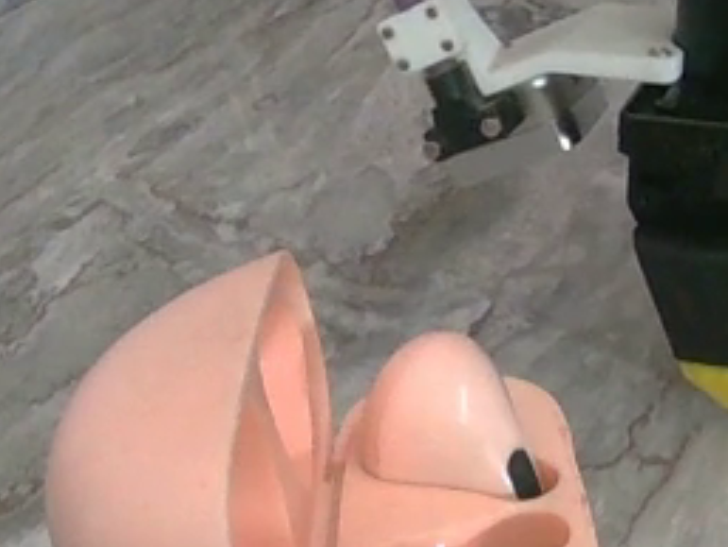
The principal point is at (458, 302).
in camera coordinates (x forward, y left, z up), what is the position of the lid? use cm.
[6.9, 1.7, -1.0]
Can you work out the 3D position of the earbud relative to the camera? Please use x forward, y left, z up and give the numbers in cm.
[8.9, 0.1, -1.0]
